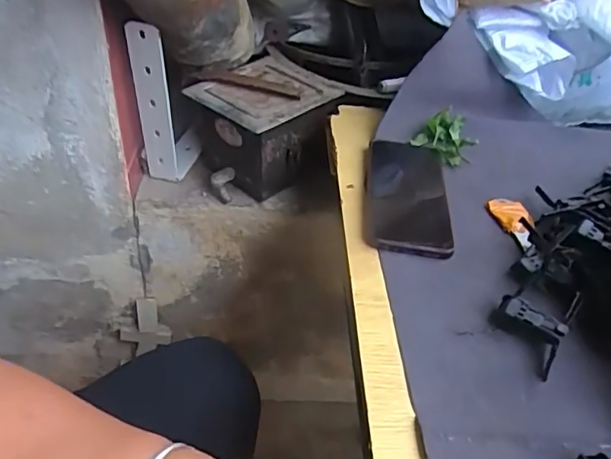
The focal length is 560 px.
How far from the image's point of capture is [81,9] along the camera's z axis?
508mm

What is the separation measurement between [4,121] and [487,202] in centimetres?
50.1

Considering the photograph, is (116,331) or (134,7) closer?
(134,7)

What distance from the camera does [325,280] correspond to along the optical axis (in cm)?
74.0

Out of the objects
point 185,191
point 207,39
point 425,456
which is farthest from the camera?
point 185,191

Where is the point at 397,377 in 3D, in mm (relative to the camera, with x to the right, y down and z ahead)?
(64, 104, 392)

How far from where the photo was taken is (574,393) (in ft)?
1.286

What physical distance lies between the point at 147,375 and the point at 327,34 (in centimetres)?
51.6

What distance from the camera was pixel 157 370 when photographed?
0.490 meters

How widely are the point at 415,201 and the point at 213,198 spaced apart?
12.15 inches

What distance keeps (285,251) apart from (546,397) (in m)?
0.384

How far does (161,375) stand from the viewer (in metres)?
0.490

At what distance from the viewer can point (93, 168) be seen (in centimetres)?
62.0

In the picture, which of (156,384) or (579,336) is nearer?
(579,336)

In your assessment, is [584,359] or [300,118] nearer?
[584,359]

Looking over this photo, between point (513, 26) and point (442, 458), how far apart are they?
1.747 feet

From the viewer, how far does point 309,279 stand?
2.429ft

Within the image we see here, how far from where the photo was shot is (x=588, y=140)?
68.8 cm

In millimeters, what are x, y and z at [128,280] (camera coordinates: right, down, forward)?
(-233, 67, 736)

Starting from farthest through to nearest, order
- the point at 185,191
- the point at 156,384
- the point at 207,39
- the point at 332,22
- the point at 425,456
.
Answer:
the point at 332,22 > the point at 185,191 > the point at 207,39 > the point at 156,384 > the point at 425,456

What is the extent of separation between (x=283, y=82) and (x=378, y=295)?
1.060ft

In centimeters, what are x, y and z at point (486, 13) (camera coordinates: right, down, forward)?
(20.9, -25.0, 64.4)

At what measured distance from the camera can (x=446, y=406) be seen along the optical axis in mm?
372
